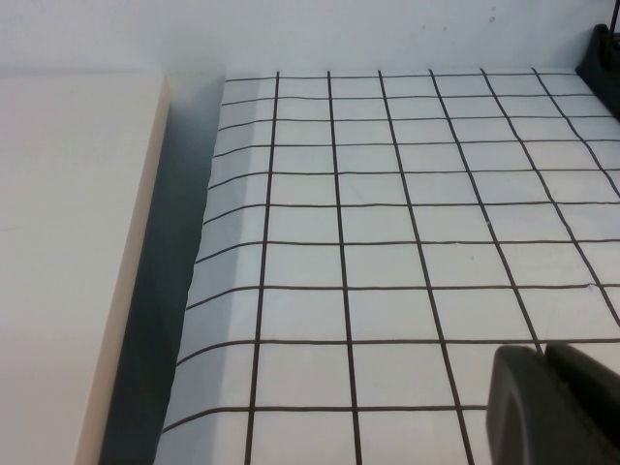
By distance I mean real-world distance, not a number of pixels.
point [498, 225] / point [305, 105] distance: 226 millimeters.
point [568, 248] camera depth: 423 millimeters.
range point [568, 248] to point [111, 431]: 325 millimeters.
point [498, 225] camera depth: 440 millimeters.
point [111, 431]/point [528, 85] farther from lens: Point [528, 85].
